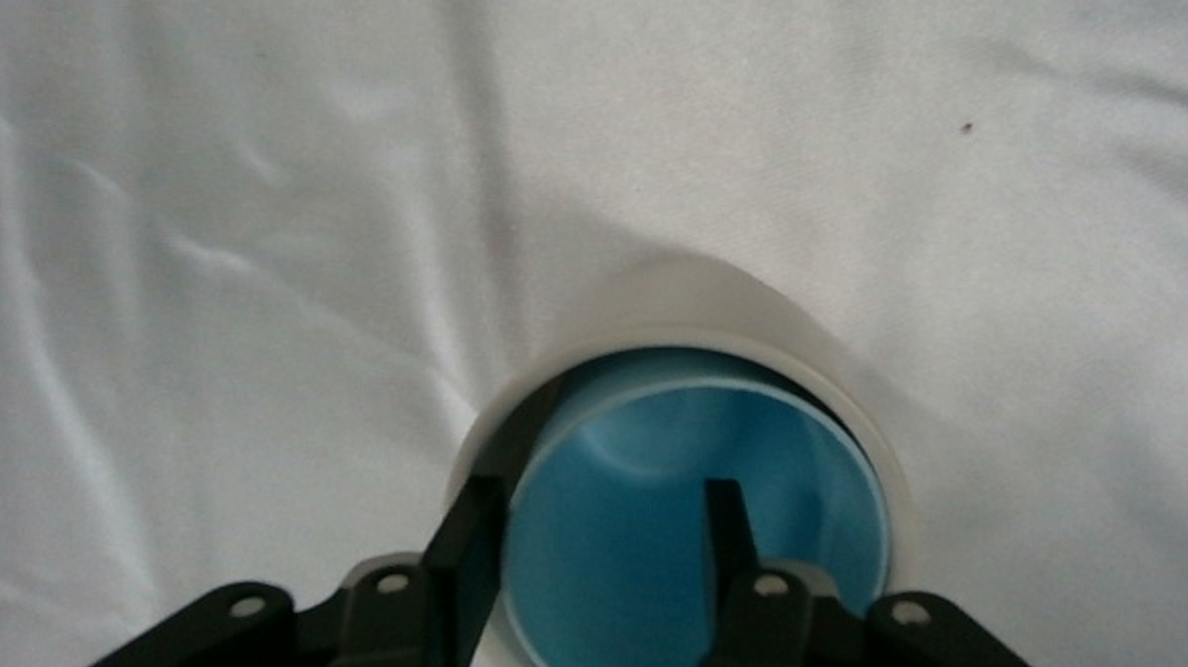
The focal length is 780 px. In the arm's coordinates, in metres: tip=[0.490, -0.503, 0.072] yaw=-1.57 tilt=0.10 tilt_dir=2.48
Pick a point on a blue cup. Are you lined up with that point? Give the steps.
Blue cup: at (664, 561)
Where the gripper would land: (626, 430)
Offset right in the image: about 0.012 m
Offset up in the image: about -0.023 m
Image right, in the arm's axes = (cos(yaw), sin(yaw)) = (cos(-1.57), sin(-1.57)) = (0.001, -1.000)
Image up, in the arm's axes = (-sin(yaw), cos(yaw)) = (1.000, 0.001)
Move = offset right * image right + offset up * image up = 0.012 * (0.001, -1.000) + (-0.023) * (1.000, 0.001) = (-0.023, -0.012) m
Goal = tip + move = (0.490, -0.503) + (-0.023, -0.012) = (0.467, -0.515) m
Length of the move = sqrt((-0.023)^2 + (-0.012)^2) = 0.026 m
Lined up (within 0.02 m)? 0.026 >= 0.02, so no
